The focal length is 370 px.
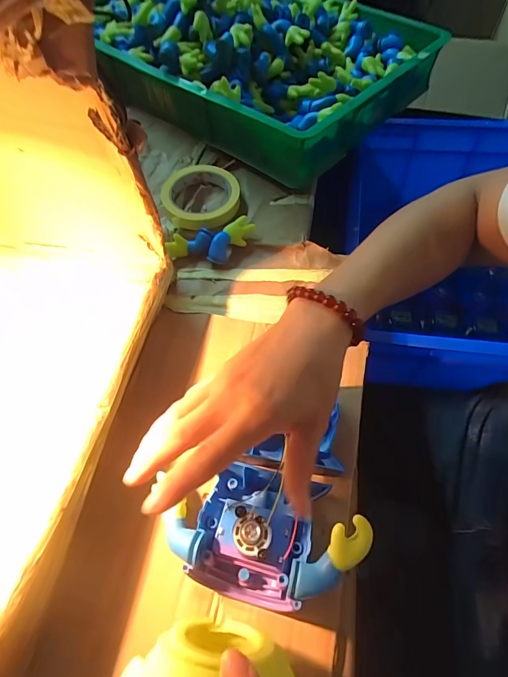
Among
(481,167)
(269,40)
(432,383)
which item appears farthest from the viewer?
(481,167)

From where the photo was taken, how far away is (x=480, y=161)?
757 mm

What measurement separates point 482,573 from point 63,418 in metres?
0.507

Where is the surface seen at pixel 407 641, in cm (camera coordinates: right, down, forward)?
(17.9, 35.5, 43.5)

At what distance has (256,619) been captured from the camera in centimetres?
26.3

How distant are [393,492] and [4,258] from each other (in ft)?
1.942

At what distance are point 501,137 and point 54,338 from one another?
2.871 feet

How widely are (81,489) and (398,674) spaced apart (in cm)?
42.3

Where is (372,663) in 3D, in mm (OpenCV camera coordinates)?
(137, 375, 430)

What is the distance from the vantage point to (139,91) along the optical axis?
626 millimetres

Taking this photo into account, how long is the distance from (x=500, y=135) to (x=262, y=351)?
2.598ft

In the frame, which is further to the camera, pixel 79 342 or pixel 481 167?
pixel 481 167

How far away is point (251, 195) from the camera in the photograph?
1.655 ft

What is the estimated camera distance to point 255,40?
0.617m

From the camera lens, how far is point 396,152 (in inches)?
28.33

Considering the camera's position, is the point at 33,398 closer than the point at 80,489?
No

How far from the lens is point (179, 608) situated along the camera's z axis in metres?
0.270

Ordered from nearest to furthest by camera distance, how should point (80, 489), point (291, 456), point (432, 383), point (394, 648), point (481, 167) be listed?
1. point (291, 456)
2. point (80, 489)
3. point (394, 648)
4. point (432, 383)
5. point (481, 167)

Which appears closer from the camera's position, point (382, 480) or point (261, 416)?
point (261, 416)

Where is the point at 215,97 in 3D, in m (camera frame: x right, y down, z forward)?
(-0.053, -0.330, 0.509)

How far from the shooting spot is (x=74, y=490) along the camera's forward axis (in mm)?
259

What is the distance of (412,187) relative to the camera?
2.550ft

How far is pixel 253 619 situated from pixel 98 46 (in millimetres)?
848
